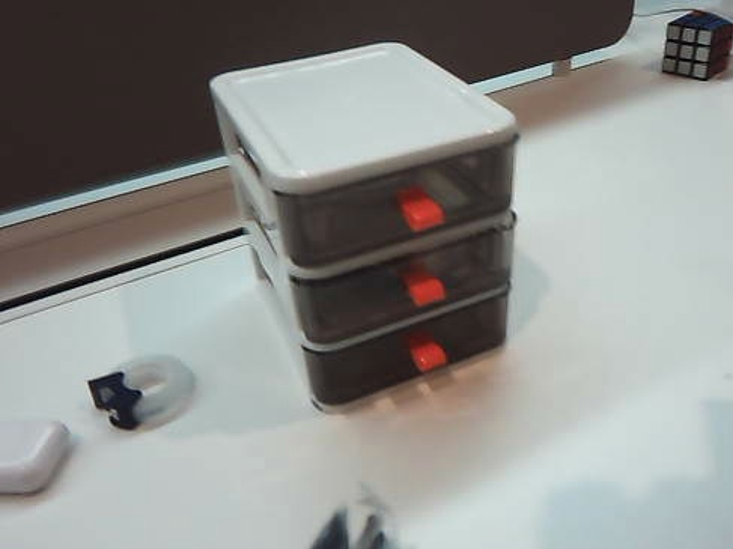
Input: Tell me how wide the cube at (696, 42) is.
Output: 7.6 cm.
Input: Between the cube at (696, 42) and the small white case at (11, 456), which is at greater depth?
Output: The cube.
